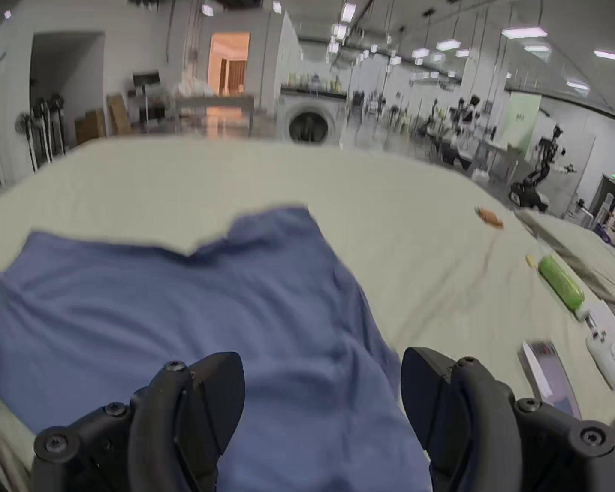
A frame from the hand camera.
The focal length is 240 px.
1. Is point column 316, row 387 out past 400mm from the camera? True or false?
false
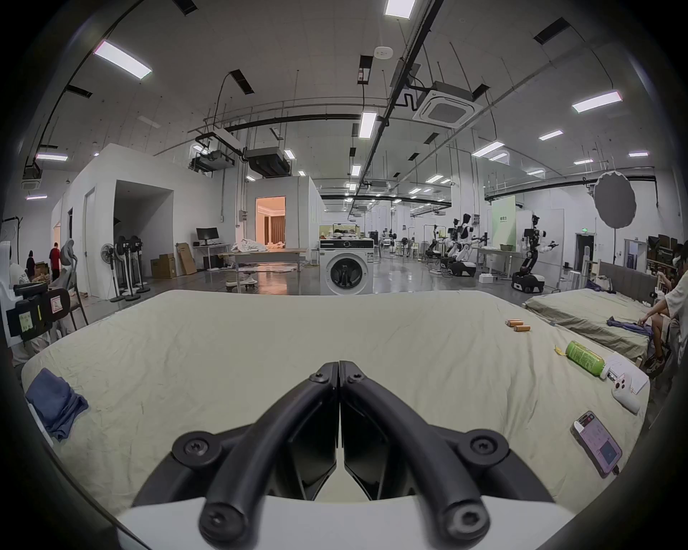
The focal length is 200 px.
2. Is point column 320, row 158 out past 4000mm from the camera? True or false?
true
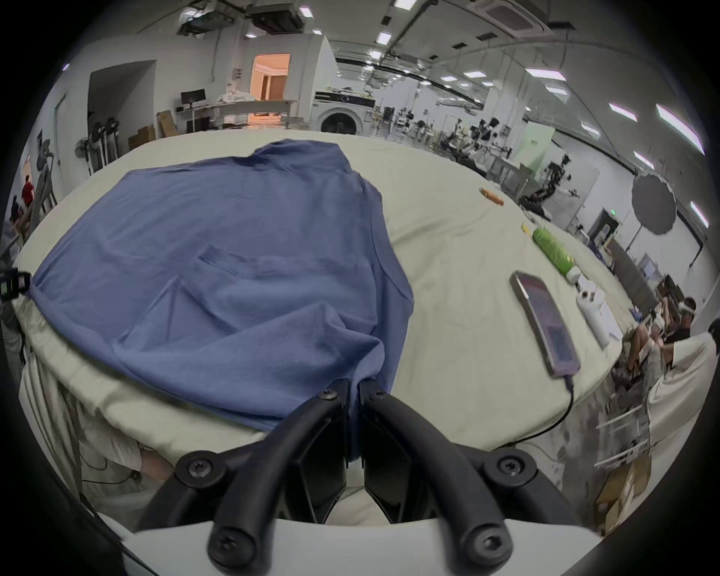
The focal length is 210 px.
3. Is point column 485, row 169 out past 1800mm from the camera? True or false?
true
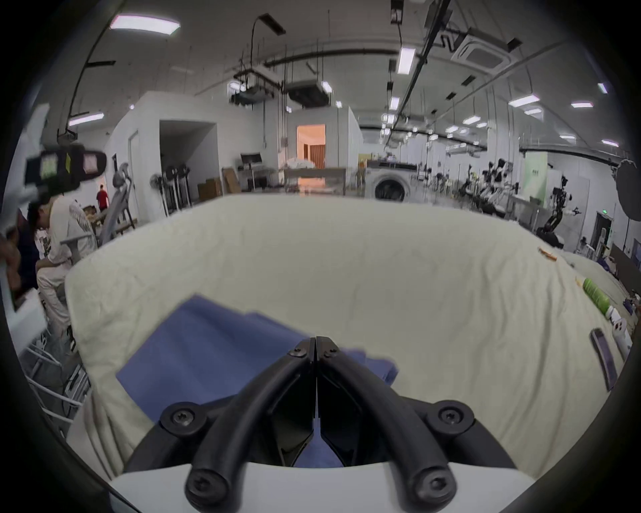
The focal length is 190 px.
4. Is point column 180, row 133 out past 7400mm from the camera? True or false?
false
